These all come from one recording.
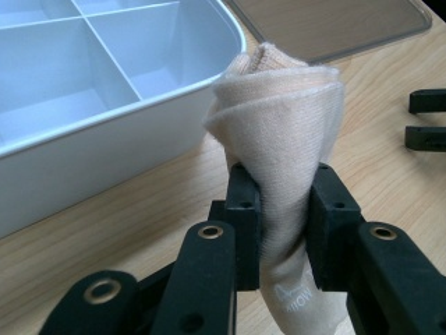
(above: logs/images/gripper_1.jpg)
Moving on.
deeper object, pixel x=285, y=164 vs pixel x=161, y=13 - pixel x=161, y=13
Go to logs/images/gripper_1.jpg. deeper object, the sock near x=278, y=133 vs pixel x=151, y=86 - pixel x=151, y=86
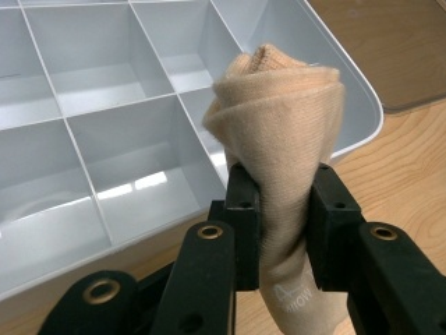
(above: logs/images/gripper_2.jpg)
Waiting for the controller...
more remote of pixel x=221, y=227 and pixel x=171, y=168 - pixel x=171, y=168
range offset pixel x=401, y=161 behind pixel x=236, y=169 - 19.4 centimeters
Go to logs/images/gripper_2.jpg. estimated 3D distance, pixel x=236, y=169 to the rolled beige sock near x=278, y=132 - 2.2 centimeters
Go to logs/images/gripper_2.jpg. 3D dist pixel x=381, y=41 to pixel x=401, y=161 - 18.2 centimeters
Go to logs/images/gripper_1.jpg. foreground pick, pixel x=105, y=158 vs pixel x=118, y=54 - pixel x=105, y=158
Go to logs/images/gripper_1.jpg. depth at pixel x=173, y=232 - 18.2 centimeters
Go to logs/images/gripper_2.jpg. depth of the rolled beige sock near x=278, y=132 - 7.9 centimeters
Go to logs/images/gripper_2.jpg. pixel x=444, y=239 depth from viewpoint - 25.8 centimeters
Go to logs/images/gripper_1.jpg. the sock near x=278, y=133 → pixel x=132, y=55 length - 16.0 centimeters
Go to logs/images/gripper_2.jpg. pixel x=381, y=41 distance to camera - 37.6 centimeters
